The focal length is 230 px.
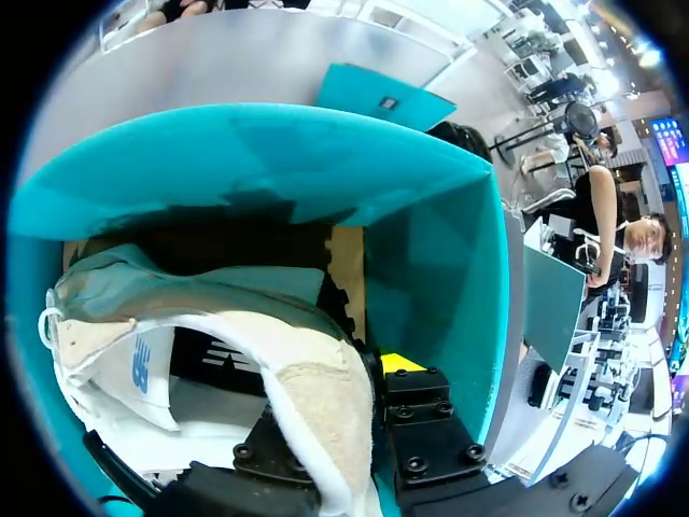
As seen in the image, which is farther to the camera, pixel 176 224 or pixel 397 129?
pixel 176 224

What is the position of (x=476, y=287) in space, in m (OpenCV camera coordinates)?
(0.052, 0.010, 0.092)

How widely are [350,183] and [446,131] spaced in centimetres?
92.9

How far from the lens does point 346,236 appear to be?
0.197m

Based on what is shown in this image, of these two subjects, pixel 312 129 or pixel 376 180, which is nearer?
pixel 312 129

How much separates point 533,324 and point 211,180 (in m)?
0.802

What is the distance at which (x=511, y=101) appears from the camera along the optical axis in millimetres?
2005

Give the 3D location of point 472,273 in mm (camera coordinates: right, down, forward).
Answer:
(51, 4, 95)

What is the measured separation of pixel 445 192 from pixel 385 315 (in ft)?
0.329

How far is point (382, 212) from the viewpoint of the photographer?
0.155m

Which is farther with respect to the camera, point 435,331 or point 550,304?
point 550,304

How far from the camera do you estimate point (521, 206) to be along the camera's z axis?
1707mm

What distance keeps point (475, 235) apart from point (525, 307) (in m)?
0.692

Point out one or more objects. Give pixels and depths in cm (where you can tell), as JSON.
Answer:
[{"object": "shoe", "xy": [307, 377]}, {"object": "box wall", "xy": [432, 268], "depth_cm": 12.1}]

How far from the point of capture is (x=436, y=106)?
1.865ft

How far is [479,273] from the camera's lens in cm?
9.0

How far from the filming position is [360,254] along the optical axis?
7.94 inches

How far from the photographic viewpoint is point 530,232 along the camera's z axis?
57.3 cm
